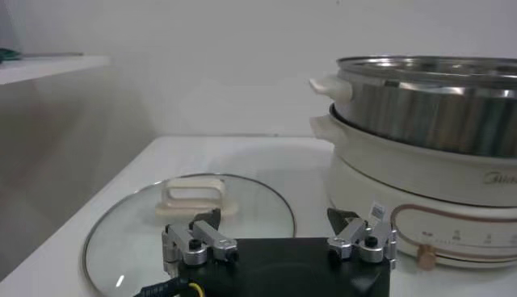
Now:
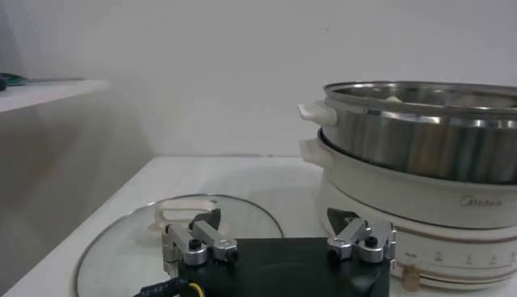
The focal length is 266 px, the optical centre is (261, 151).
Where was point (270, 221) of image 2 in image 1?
[279, 201]
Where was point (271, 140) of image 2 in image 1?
[276, 119]
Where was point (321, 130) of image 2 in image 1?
[333, 106]
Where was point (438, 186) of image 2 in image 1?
[460, 162]
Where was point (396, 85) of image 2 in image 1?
[412, 61]
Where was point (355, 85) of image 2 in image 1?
[368, 59]
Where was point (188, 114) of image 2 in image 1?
[192, 92]
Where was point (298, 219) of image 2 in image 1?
[307, 198]
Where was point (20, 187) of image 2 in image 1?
[24, 168]
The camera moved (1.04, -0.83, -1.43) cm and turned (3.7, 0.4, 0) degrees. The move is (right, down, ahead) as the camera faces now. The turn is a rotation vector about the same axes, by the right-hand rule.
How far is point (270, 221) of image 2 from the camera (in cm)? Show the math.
In image 1: (279, 201)
Lens distortion: small
Corrected for the turn = (279, 201) rotated by (-3.7, -0.4, 0) degrees = (277, 219)
Shift in x = 277 - 270 = 7 px, too small to triangulate
Depth by eye ≈ 45.2 cm
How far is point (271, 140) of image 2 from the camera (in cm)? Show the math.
In image 1: (276, 119)
Lens distortion: small
Corrected for the turn = (276, 119) rotated by (-3.7, -0.4, 0) degrees = (274, 136)
Shift in y = 136 - 140 = -4 px, too small to triangulate
Depth by eye ≈ 72.6 cm
